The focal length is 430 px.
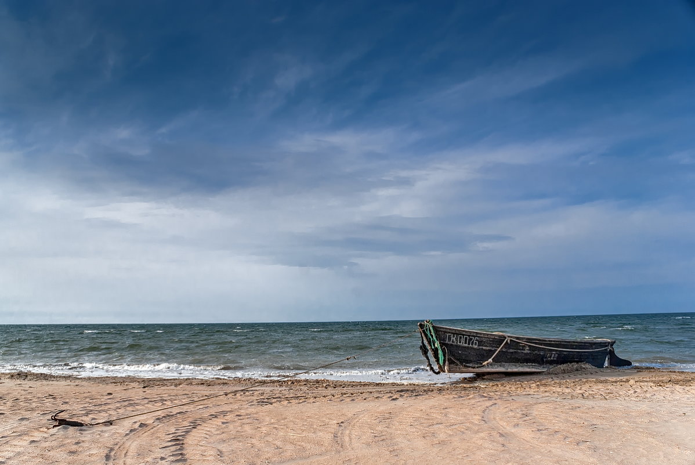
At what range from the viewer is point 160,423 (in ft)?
20.5

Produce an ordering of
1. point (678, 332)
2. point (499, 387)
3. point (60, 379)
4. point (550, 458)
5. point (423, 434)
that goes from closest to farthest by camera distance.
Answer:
1. point (550, 458)
2. point (423, 434)
3. point (499, 387)
4. point (60, 379)
5. point (678, 332)

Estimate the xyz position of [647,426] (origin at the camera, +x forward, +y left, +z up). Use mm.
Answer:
(5859, -4104, -2649)

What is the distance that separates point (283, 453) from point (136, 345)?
1943 cm

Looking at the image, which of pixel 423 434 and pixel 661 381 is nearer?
pixel 423 434

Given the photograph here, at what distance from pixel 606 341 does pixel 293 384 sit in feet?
34.1

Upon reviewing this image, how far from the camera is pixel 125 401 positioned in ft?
26.5

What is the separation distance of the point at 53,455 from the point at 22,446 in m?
0.62

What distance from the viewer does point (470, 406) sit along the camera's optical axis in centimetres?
725

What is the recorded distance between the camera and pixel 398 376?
494 inches

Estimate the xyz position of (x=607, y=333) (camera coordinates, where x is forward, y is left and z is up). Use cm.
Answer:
(3253, -1970, -766)

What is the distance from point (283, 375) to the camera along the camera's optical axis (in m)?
12.7

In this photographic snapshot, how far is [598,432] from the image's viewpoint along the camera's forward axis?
5574 mm

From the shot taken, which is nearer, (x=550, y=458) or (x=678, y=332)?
(x=550, y=458)

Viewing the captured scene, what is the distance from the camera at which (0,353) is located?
65.6 feet

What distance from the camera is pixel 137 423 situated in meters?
6.23

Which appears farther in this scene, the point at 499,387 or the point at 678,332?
the point at 678,332

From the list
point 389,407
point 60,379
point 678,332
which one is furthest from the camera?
point 678,332

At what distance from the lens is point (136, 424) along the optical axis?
6195 millimetres

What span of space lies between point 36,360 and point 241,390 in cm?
1261

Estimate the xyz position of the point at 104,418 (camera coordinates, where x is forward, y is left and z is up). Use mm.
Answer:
(6523, 3704, -2834)

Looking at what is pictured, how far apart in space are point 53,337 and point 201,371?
78.0 feet

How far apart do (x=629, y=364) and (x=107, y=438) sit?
1550 centimetres
